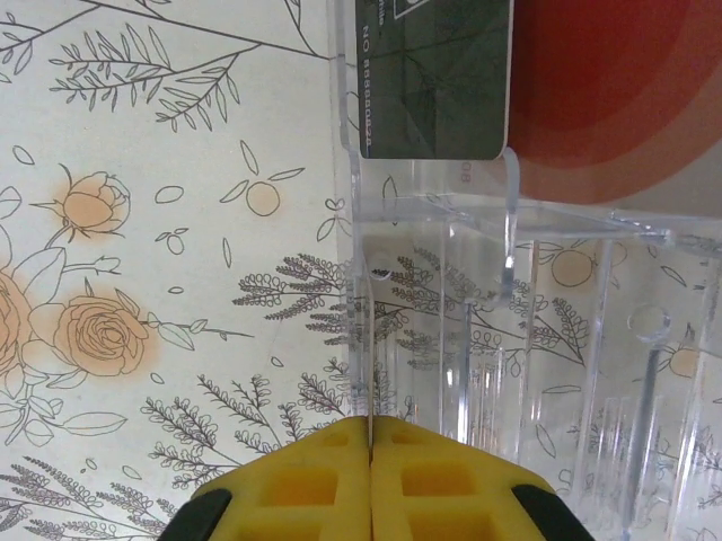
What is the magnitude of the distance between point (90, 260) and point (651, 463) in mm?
185

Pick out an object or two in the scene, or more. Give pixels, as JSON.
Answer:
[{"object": "clear compartment tray", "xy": [508, 339]}]

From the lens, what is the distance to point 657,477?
0.144 m

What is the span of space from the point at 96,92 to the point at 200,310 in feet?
0.209

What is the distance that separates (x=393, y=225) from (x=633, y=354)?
0.083 meters

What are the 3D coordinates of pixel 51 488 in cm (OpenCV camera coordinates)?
(-10.5, 7.3, 14.6)

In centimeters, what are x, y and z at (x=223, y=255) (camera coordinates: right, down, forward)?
(-4.0, -0.4, 12.4)

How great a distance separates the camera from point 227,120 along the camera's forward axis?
115mm

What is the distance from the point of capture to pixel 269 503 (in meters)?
0.063

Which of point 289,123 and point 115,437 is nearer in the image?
point 289,123

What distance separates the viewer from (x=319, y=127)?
11.5cm

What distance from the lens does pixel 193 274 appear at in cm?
12.6

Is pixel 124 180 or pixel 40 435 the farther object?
pixel 40 435

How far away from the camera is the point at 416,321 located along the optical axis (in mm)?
129

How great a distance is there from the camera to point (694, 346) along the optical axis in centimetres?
13.1

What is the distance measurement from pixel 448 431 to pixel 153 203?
0.111 m

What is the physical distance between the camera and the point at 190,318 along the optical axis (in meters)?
0.129

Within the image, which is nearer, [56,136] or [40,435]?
[56,136]
